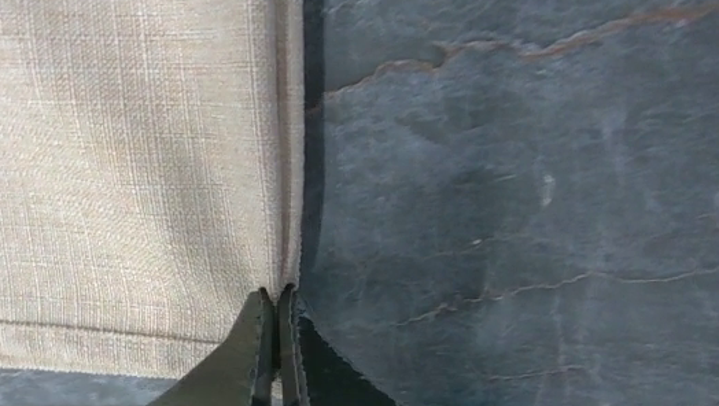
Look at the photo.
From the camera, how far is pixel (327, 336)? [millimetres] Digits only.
154
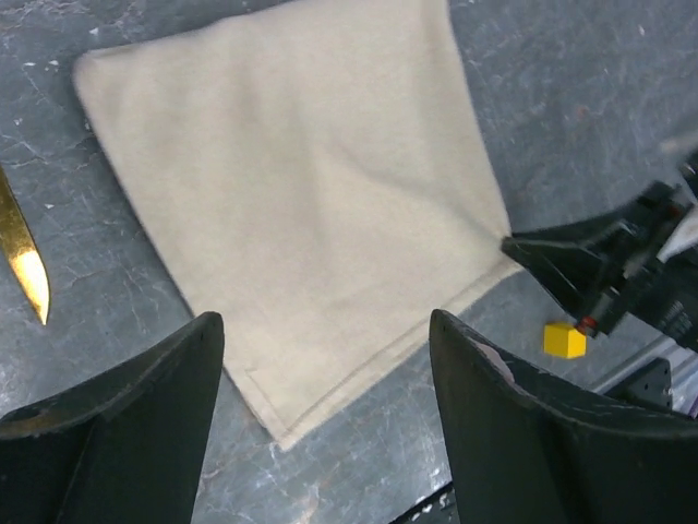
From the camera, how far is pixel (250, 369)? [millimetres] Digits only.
295
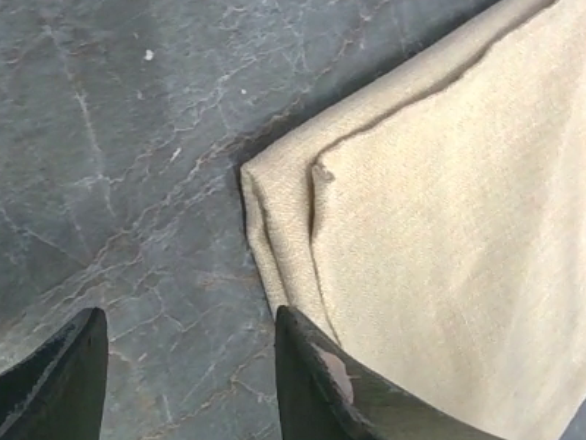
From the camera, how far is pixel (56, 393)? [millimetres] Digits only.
88
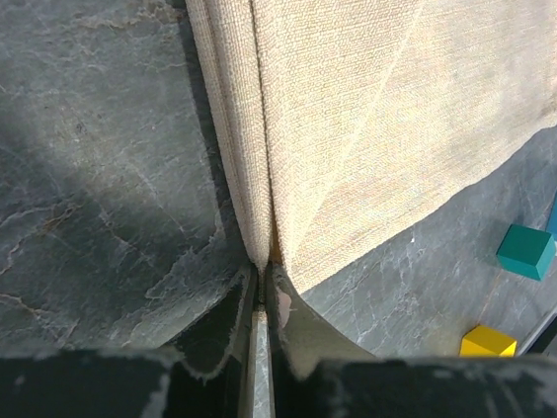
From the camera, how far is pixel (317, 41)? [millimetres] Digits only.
140
